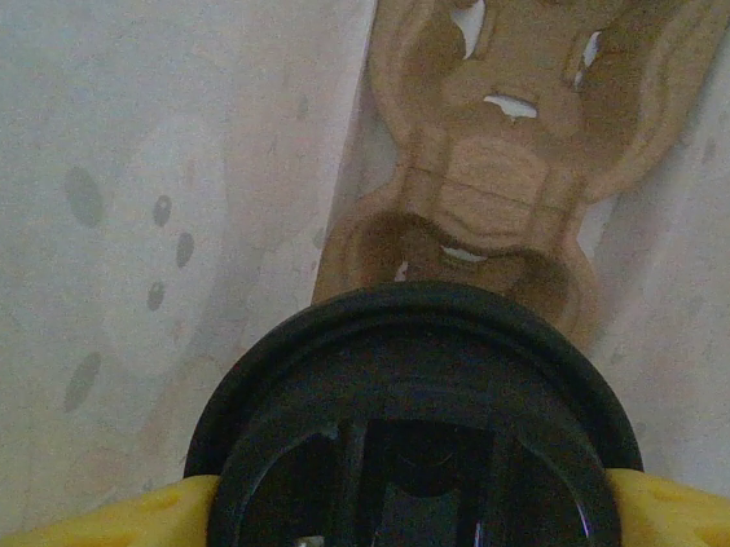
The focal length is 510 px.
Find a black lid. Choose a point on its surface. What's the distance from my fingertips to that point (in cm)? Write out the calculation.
Where the fingertips would meet: at (412, 499), depth ≈ 9.3 cm
Black lid: at (412, 444), depth ≈ 7.9 cm
Ahead = object depth - fingertip depth = 7.9 - 9.3 = -1.4 cm
Right of the fingertips ≈ 0.0 cm
Down from the fingertips ≈ -1.4 cm
Distance = √(ahead² + right² + down²) = √((-1.4)² + 0.0² + (-1.4)²) = 2.0 cm
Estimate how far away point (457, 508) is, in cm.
7.9
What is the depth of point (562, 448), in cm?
7.6
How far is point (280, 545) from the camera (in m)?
0.081
